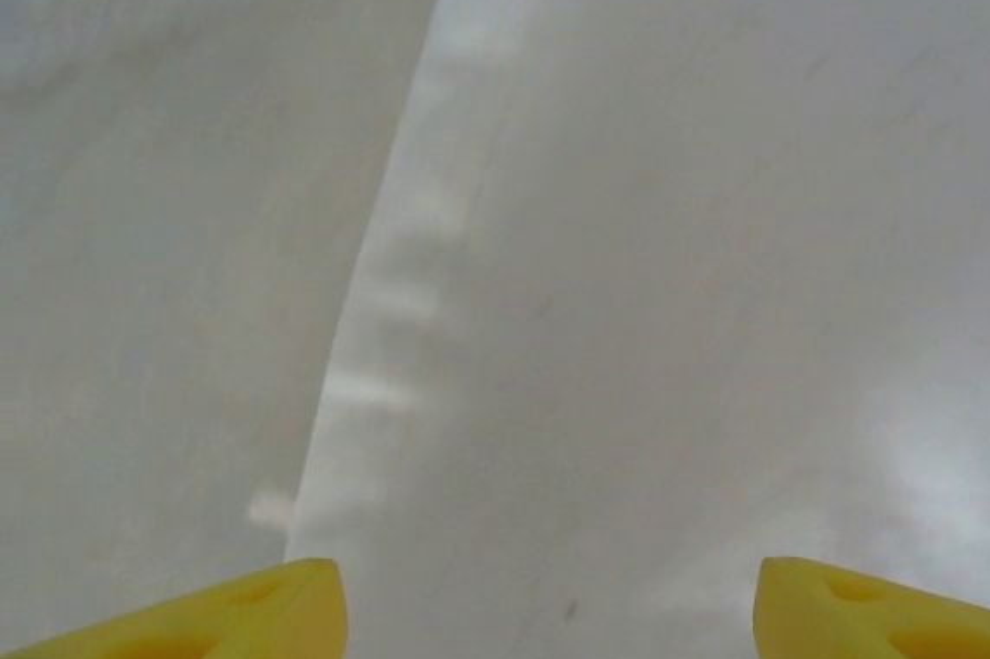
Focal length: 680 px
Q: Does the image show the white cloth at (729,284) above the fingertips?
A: Yes.
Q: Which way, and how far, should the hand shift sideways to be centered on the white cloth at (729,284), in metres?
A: Something like 0.044 metres to the right.
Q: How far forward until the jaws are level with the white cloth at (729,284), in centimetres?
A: 8.4 centimetres.
